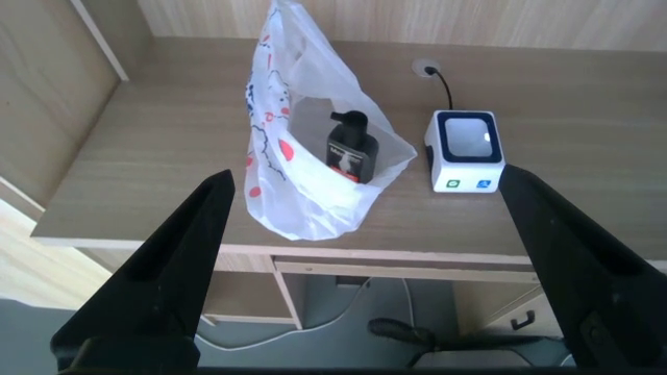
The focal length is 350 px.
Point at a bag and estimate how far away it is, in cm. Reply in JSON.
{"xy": [304, 201], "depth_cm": 44.3}
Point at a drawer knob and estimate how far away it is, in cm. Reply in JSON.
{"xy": [517, 326], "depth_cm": 83.0}
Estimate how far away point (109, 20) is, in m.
0.60
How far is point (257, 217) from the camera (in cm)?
44.8
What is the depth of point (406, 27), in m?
0.69
